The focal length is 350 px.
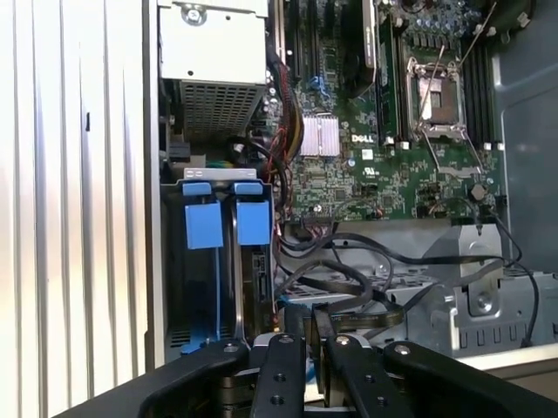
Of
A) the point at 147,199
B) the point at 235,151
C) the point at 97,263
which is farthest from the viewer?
the point at 97,263

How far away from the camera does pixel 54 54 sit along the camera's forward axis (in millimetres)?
336

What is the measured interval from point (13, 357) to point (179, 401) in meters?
0.323

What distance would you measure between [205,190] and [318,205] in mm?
188

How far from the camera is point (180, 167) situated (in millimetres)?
225

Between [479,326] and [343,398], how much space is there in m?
0.295

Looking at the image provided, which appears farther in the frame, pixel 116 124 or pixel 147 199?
pixel 116 124

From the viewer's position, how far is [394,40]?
1.304 ft

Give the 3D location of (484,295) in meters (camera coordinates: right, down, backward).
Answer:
(0.193, 0.077, -0.321)

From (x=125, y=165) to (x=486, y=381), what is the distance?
0.351 m

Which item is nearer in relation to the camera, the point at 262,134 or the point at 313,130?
the point at 262,134

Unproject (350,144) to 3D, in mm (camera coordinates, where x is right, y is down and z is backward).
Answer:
(81, -78, -385)

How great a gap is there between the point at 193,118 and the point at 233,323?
15.7 cm

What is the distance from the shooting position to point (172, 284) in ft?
1.112

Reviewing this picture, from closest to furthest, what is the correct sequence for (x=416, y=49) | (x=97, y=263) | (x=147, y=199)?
(x=147, y=199) → (x=97, y=263) → (x=416, y=49)

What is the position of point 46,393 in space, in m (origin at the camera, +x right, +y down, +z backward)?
(-0.214, 0.166, -0.315)

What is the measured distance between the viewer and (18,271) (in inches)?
12.50

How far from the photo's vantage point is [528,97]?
0.401 meters

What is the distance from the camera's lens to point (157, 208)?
0.190 meters

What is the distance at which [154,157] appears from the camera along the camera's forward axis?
7.53 inches

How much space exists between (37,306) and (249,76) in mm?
291

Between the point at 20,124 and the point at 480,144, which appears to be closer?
the point at 20,124

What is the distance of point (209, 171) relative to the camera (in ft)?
0.687
